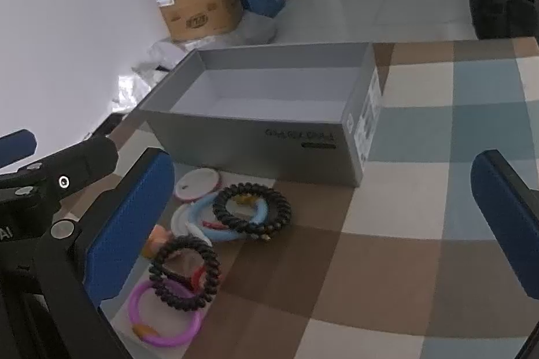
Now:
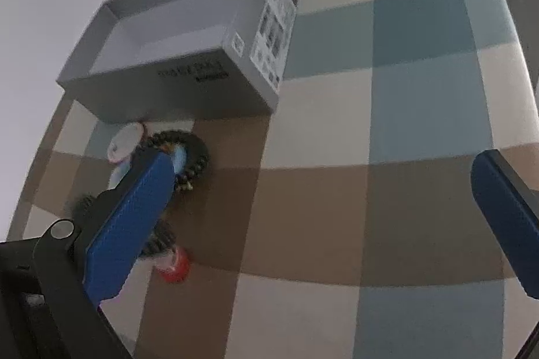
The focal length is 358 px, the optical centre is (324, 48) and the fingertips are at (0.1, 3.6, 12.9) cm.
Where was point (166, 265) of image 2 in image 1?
[230, 303]
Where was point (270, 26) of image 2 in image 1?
[367, 112]
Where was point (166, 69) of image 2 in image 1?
[276, 130]
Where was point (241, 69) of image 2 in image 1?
[348, 145]
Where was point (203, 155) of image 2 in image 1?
[286, 212]
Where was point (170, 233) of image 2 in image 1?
[237, 275]
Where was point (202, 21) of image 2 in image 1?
[309, 94]
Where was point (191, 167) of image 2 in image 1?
[272, 222]
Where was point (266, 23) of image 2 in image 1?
[366, 109]
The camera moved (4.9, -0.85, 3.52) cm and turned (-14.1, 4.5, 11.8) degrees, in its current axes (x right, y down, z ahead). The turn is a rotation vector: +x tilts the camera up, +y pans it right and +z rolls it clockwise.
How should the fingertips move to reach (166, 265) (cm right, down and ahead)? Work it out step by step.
Match in image 1: (230, 303)
Lens distortion: too large to triangulate
Depth by eye: about 15.6 cm
Right of the camera: about -8.6 cm
Down from the camera: about 11.8 cm
From the fingertips = (right, down, depth) - fingertips = (-8.6, 11.8, 15.6) - (0.1, 3.6, 12.9) = (-8.7, 8.2, 2.7) cm
Between the fingers? no
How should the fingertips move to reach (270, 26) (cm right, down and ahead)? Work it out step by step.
Match in image 1: (367, 112)
Lens distortion: small
With the camera's turn undone = (367, 112) rotated by (14.1, -4.5, -11.8) degrees = (341, 17)
Shift in x = 341 - 270 = 71 px
Pixels from centre = 341 - 324 = 17 px
Depth = (focal length * move right - pixels from centre * move ahead) / shift = (358 * 4.9 - 17 * 3.52) / 71 = (1754.2 - 59.84) / 71 = 1694.36 / 71 = 23.9 cm
Right of the camera = (x - centre x) * depth / focal length = (270 - 324) * 23.9 / 358 = -3.6 cm
Down from the camera = (y - centre y) * depth / focal length = (26 - 48) * 23.9 / 358 = -1.5 cm
From the fingertips = (right, down, depth) - fingertips = (-3.6, -1.5, 23.9) - (0.1, 3.6, 12.9) = (-3.7, -5.1, 11.0) cm
Between the fingers? no
